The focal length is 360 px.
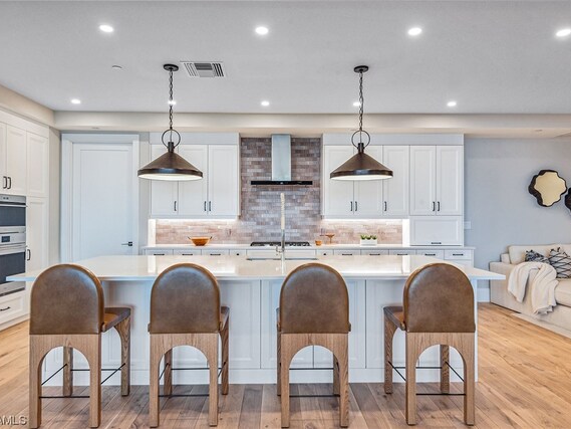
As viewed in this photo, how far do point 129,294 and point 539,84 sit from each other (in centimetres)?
429

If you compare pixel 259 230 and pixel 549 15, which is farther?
pixel 259 230

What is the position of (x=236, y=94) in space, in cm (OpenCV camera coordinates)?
(-54, -131, 395)

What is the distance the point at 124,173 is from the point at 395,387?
13.9 feet

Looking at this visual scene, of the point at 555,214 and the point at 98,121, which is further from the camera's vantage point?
the point at 555,214

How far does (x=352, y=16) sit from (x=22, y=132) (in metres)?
3.91

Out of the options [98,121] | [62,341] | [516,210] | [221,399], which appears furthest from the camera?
[516,210]

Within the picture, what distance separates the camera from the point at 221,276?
2.26 m

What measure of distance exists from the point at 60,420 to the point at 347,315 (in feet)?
6.00

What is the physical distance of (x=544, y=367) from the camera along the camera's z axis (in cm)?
300

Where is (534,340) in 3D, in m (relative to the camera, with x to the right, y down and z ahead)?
(2.51, 1.27, 3.67)

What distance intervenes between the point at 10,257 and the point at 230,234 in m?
2.65

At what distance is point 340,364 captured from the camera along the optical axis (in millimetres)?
2063

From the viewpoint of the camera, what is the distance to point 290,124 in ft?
15.7

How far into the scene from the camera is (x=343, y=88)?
12.4 feet

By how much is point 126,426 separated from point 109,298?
0.87m

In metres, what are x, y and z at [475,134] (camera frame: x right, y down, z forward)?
(2.72, -1.15, 5.21)

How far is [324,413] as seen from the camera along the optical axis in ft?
7.35

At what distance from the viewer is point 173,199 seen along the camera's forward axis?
500 centimetres

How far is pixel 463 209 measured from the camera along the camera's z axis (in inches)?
201

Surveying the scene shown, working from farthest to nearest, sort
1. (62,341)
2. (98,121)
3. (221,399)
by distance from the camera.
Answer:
(98,121), (221,399), (62,341)

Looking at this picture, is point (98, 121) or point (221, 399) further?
point (98, 121)

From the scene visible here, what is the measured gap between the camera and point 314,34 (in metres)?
2.63
